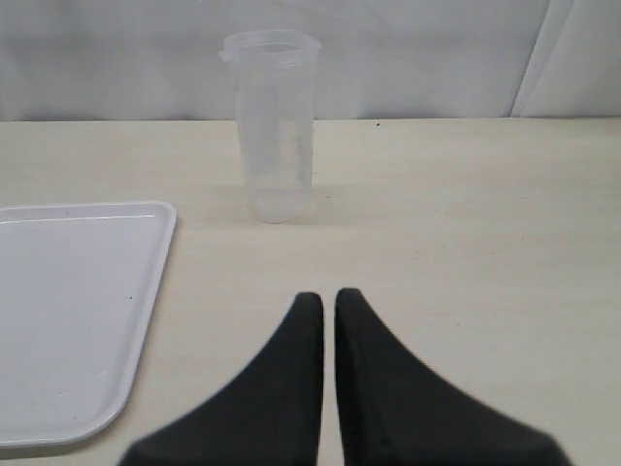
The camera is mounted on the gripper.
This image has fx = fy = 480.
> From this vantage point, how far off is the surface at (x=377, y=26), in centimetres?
65.6 centimetres
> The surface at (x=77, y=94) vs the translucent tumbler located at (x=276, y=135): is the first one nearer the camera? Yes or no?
no
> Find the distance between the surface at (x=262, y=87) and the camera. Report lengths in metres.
0.406 metres
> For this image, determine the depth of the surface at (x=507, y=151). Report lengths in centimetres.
63.8 centimetres
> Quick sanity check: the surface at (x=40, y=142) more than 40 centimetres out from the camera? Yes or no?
yes
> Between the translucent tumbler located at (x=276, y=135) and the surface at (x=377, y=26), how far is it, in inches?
12.2 inches
